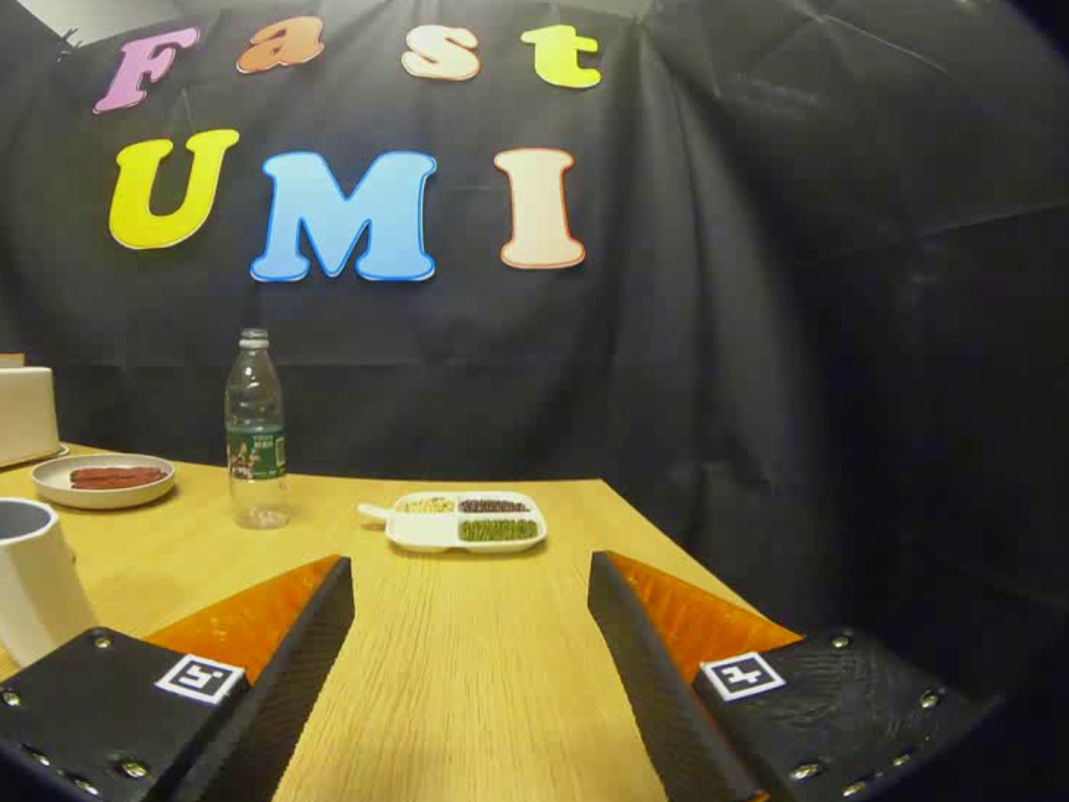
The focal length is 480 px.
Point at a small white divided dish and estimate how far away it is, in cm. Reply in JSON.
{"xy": [424, 532], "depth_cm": 39.0}
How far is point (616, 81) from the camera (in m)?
0.772
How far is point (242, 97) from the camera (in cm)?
76.0
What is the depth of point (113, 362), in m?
0.721
